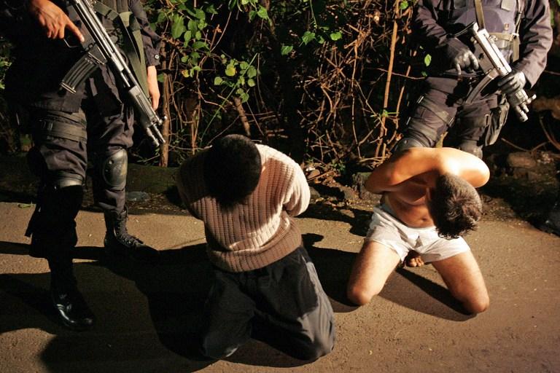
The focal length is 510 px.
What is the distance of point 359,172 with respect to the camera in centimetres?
456

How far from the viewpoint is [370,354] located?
2461 mm

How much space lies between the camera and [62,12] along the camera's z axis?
2312 mm

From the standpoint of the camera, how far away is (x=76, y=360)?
7.66ft

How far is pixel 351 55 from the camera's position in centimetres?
445

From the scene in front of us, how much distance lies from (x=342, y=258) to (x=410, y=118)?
1.01 m

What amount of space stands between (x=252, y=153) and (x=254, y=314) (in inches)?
32.9

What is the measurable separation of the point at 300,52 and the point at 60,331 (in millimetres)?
2773

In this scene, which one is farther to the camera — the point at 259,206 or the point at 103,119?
the point at 103,119

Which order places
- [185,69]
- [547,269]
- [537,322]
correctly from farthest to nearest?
[185,69]
[547,269]
[537,322]

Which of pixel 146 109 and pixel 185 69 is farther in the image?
pixel 185 69

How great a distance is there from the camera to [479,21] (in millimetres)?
3090

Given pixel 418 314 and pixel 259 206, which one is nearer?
pixel 259 206

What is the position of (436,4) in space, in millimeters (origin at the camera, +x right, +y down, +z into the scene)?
(1007, -1171, 3256)

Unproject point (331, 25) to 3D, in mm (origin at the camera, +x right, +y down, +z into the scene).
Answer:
(398, -1250, 3914)

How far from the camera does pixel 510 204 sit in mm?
4211

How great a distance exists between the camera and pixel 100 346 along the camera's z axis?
2.43m

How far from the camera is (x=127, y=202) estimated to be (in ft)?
13.5

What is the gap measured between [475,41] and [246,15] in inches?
81.1

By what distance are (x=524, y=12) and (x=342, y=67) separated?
63.6 inches

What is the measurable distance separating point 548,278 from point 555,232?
678mm

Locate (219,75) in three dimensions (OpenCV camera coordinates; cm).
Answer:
(-55, -100, 454)

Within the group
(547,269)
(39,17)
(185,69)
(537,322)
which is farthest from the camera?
(185,69)
